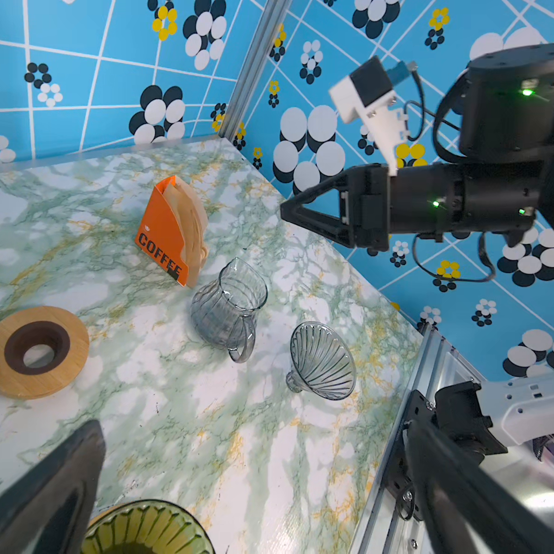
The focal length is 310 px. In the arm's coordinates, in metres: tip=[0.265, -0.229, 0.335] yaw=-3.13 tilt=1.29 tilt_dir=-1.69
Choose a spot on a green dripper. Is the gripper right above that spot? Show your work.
Green dripper: at (147, 527)
Spot straight below the gripper: (147, 518)
Gap right in the image ≈ 0.006 m
Gap up in the image ≈ -0.001 m
Image right, in the arm's axes = (cos(yaw), sin(yaw)) = (cos(-3.13), sin(-3.13)) = (-1.000, -0.012)
Image up, in the arm's axes = (-sin(yaw), cos(yaw)) = (0.012, -1.000)
Move = gap right × image right + gap up × image up = 0.006 × (-1.000, -0.012) + (-0.001) × (0.012, -1.000) = (-0.006, 0.001) m
Target = tip + move = (0.265, -0.229) + (-0.006, 0.001) = (0.259, -0.228) m
Distance to move = √((-0.006)² + 0.001²) = 0.006 m
Lined up (within 0.02 m)? 0.006 < 0.02, so yes
